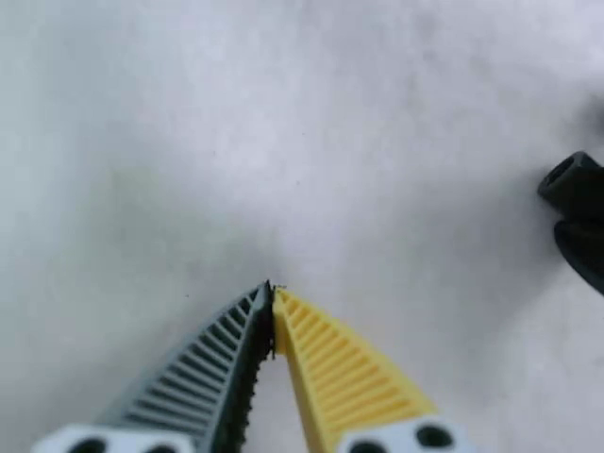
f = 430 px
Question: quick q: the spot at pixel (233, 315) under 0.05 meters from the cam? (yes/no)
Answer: No

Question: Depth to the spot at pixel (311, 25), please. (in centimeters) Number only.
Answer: 17.1

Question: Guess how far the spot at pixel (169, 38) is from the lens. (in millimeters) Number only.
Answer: 175

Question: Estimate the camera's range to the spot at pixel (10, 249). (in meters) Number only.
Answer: 0.166

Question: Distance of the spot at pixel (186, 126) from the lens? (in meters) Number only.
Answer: 0.169

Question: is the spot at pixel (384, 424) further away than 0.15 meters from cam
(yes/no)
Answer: No

